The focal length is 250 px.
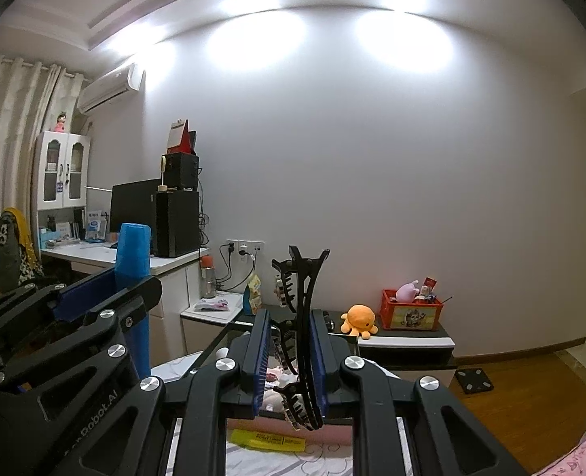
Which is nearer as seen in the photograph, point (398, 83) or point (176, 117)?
point (398, 83)

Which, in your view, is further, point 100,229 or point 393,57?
point 100,229

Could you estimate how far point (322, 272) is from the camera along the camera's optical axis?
1.43m

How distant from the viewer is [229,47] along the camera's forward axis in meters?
1.35

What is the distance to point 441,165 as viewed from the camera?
1237 millimetres

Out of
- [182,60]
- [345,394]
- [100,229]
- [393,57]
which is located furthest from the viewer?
[100,229]

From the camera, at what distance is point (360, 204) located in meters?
1.35

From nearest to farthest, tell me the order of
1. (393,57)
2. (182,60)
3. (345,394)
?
(345,394)
(393,57)
(182,60)

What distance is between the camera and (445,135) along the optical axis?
3.957ft

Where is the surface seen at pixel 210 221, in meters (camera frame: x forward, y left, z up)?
(1.515, 0.515, 0.110)

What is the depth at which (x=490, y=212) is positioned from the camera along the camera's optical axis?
1202 millimetres

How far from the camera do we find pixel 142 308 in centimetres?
10.3

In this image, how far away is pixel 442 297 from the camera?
1.32 m

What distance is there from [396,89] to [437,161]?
0.50 m

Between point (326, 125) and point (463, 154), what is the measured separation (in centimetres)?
85.8

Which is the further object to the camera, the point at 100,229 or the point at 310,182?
the point at 100,229

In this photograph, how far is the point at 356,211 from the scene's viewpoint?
135.9 cm

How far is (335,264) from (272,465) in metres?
1.24

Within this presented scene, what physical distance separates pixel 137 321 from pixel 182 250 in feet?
4.35

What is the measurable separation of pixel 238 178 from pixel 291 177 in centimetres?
32.2

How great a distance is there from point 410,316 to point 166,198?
142.2 cm

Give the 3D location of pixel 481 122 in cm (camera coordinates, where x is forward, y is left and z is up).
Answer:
(113.9, -121.1, 77.3)

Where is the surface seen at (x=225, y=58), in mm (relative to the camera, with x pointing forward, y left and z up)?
(1371, 455, 1267)
